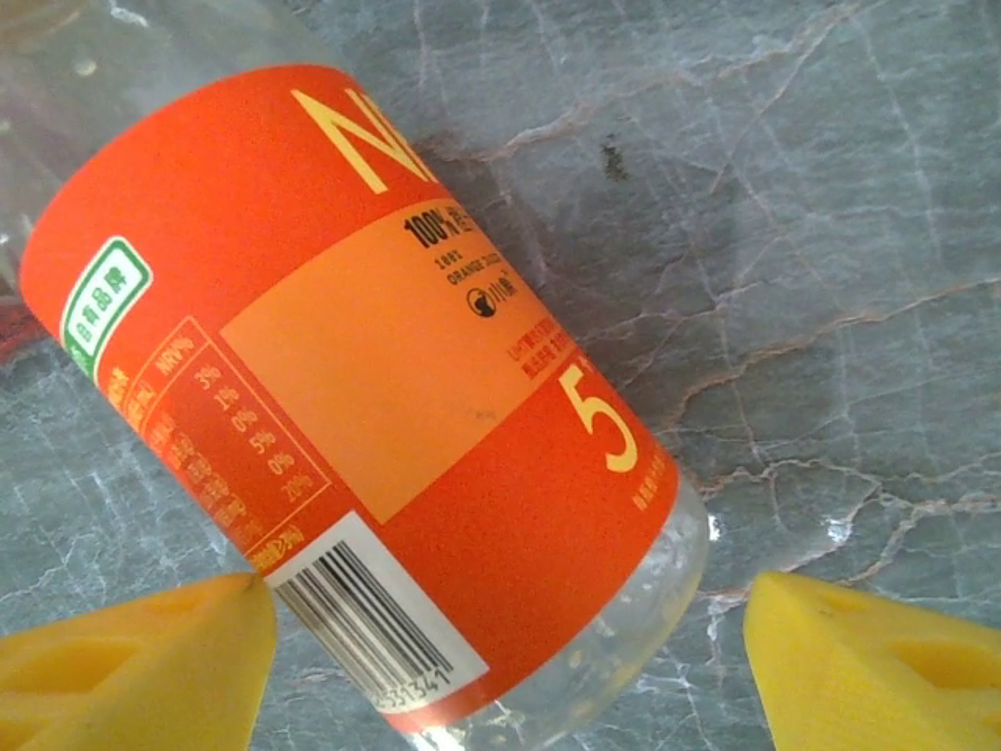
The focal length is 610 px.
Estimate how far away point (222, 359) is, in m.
0.07
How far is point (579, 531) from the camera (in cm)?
7.2
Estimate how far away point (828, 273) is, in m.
0.10
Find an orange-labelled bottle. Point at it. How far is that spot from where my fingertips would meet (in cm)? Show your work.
Where the fingertips would meet: at (509, 600), depth ≈ 9.3 cm
Orange-labelled bottle: at (376, 391), depth ≈ 7.1 cm
Ahead = object depth - fingertip depth = 7.1 - 9.3 = -2.2 cm
Right of the fingertips ≈ -1.6 cm
Down from the fingertips ≈ -3.3 cm
Straight-line distance = √(ahead² + right² + down²) = √((-2.2)² + (-1.6)² + (-3.3)²) = 4.3 cm
